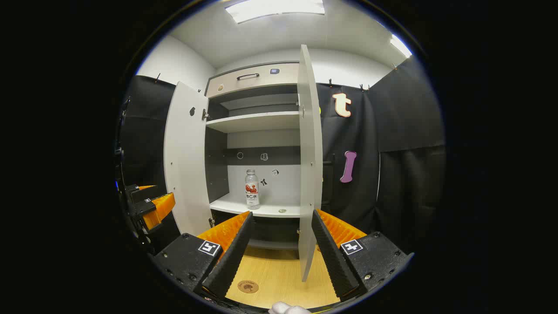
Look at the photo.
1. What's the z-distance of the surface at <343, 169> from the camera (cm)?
108.1 centimetres
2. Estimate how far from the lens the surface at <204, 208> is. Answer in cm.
58.5 centimetres
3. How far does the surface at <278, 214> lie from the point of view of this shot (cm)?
52.5 centimetres
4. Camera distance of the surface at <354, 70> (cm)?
112.7 centimetres
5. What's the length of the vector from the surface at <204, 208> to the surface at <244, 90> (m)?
0.689 metres
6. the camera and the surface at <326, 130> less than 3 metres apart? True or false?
True
